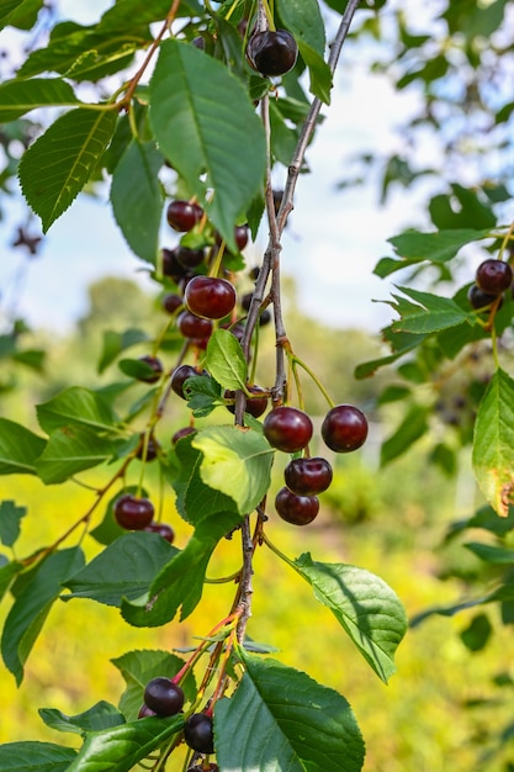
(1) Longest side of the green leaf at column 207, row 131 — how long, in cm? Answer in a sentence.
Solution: The longest measurement of the green leaf at column 207, row 131 is around 7cm.
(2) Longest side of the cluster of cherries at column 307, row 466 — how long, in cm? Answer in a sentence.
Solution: The longest measurement of the cluster of cherries at column 307, row 466 is around 5cm.
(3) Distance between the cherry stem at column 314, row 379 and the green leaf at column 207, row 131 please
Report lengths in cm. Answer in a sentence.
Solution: The segment joining the cherry stem at column 314, row 379 and the green leaf at column 207, row 131 has a length of 12cm.
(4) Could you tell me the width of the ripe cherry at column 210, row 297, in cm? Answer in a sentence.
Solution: The estimated width of the ripe cherry at column 210, row 297 is 2cm.
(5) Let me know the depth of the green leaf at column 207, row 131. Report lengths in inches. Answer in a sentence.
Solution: In camera coordinates, the green leaf at column 207, row 131 has a depth of 15in.
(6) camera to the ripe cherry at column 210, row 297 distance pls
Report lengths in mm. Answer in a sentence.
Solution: The depth of the ripe cherry at column 210, row 297 is 481mm.
